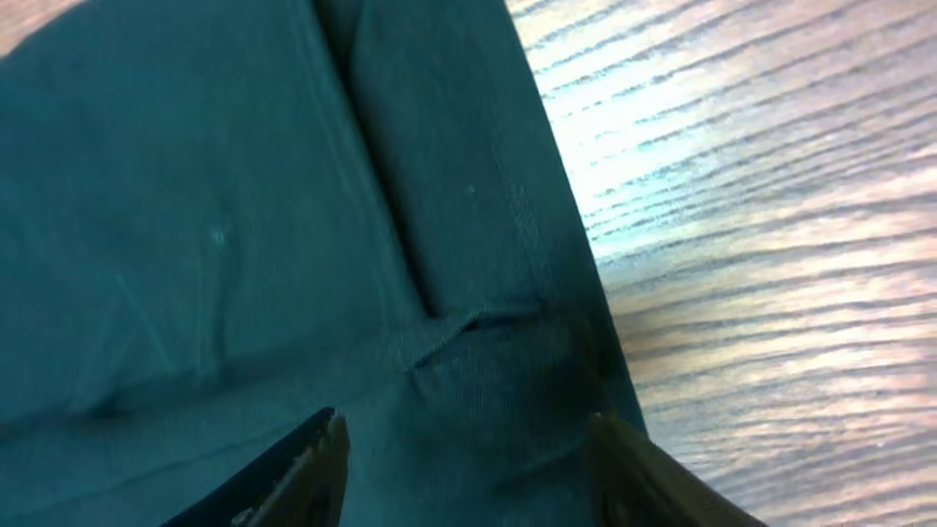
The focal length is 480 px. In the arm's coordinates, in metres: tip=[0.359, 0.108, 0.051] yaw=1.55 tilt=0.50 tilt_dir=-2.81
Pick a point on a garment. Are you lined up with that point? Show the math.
Garment: pixel (295, 246)
Going straight down, the gripper lands at: (496, 380)
Error right in the picture ≈ -0.070 m
Error up in the picture ≈ 0.042 m
Picture right, in the arm's axes = (cos(yaw), sin(yaw)) = (cos(1.55), sin(1.55)) = (0.021, 1.000)
Picture up, in the arm's axes = (-sin(yaw), cos(yaw)) = (-1.000, 0.021)
Move = error right · picture right + error up · picture up = -0.070 · (0.021, 1.000) + 0.042 · (-1.000, 0.021) = (-0.043, -0.069) m
Target = tip + move = (0.359, 0.108) + (-0.043, -0.069) = (0.316, 0.039) m
Distance to move = √((-0.043)² + (-0.069)²) = 0.081 m
Lined up (within 0.02 m)? 0.081 ≥ 0.02, so no
